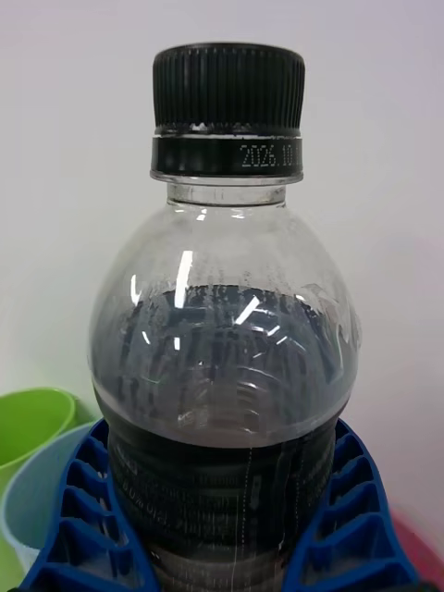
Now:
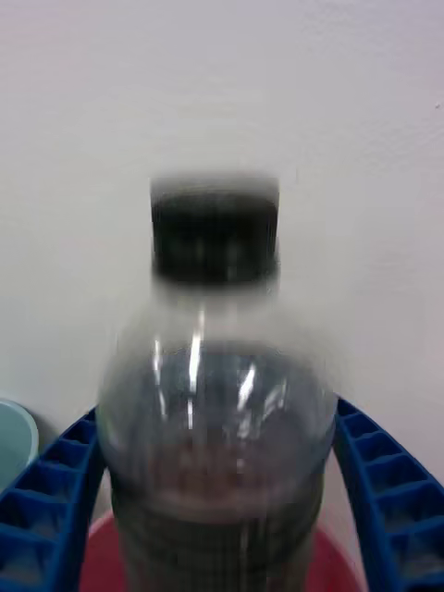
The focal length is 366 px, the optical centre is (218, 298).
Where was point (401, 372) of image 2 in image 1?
out of view
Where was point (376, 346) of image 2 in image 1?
out of view
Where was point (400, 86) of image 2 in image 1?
out of view
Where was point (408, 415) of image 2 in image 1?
out of view
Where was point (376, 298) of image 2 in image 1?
out of view
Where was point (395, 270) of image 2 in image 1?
out of view
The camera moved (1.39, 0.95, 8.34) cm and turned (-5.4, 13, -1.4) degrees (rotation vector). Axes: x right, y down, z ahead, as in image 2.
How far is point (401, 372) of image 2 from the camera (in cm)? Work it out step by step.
In image 1: out of view, so can't triangulate
Depth by eye ≈ 21.2 cm
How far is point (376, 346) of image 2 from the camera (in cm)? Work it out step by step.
In image 1: out of view, so can't triangulate
Depth by eye ≈ 20.9 cm
